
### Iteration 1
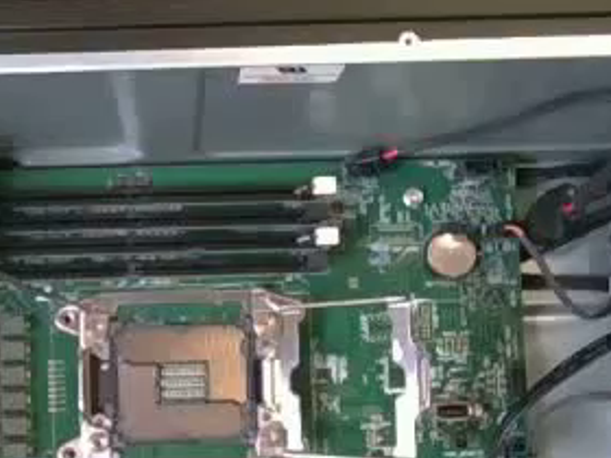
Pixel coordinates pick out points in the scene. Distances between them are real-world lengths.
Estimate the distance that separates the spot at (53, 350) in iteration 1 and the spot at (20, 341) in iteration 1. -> 0.014 meters

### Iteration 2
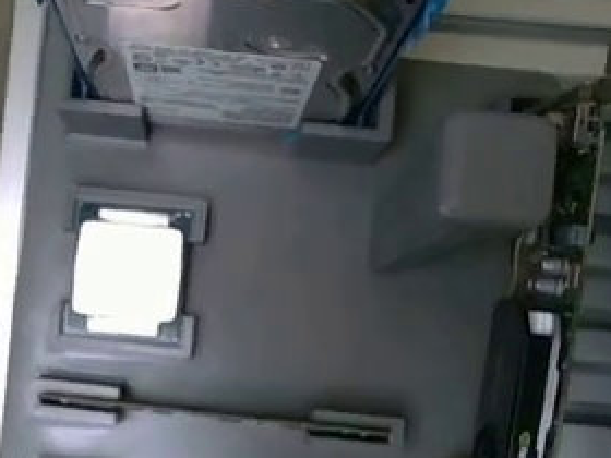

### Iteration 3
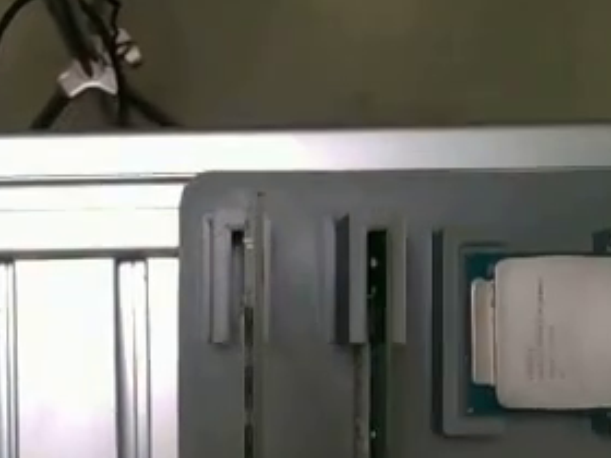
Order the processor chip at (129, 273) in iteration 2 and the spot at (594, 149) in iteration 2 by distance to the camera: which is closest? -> the spot at (594, 149) in iteration 2

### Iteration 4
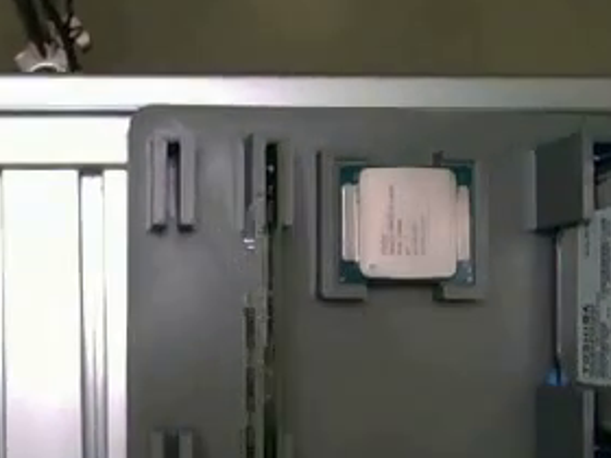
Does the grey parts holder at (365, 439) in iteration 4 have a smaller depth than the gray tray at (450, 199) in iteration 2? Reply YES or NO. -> NO

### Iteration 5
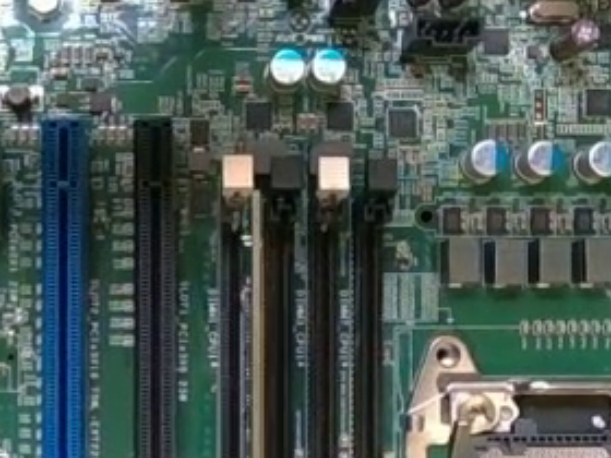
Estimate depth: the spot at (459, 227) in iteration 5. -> 0.207 meters
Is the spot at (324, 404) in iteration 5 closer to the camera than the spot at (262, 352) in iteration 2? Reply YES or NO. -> YES
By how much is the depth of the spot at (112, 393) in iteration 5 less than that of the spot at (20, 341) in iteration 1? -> 0.144 meters
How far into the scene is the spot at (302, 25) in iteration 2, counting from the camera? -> 0.242 meters
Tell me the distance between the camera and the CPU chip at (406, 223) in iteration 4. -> 0.334 meters
